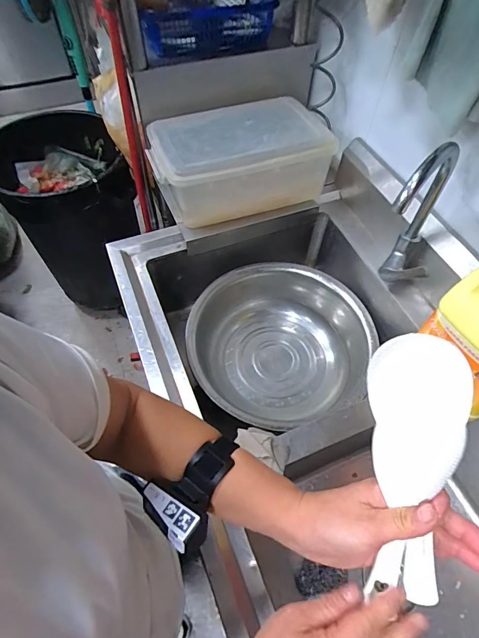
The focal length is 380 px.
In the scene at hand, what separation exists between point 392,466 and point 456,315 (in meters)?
0.42

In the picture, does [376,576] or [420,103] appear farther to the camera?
[420,103]

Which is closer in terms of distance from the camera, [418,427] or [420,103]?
[418,427]

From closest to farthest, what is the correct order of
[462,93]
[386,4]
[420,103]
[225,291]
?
[462,93], [386,4], [420,103], [225,291]

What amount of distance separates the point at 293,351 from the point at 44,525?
89.8 cm

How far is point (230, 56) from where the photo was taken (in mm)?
947

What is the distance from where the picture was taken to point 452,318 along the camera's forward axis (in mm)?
641

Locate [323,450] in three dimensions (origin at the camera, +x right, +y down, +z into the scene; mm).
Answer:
(155, 242, 702)

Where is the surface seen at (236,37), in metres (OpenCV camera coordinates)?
(-0.007, -0.730, 0.986)

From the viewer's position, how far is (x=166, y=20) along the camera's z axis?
2.867 feet

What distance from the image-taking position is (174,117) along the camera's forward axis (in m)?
0.99

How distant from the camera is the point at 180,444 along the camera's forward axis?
0.38 meters

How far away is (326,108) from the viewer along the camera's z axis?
1.06 meters

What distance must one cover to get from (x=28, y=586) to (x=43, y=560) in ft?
0.04

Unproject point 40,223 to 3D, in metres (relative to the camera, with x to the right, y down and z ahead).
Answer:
(-0.702, -0.336, 1.340)

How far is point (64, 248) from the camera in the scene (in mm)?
1447

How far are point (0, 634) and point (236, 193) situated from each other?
0.88 metres

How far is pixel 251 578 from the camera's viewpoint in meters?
0.59

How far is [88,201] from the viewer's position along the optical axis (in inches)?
49.49

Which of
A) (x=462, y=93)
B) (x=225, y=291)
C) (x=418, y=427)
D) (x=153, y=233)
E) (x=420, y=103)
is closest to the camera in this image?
(x=418, y=427)

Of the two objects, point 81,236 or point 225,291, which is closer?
point 225,291

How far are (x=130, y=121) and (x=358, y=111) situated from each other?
2.073 ft

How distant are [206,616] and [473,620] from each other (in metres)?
0.77
